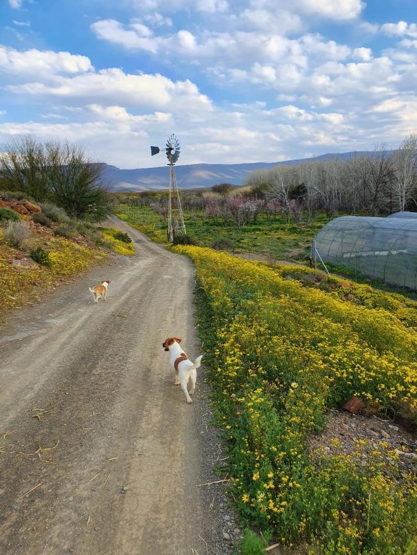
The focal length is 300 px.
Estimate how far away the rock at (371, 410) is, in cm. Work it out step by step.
Edges: (362, 410), (379, 410)
True span ≈ 28.9 cm
Span in pixels = 379 - 362 = 17 px
Distance = focal length * true span / span in pixels = 300 * 28.9 / 17 = 510.0 cm
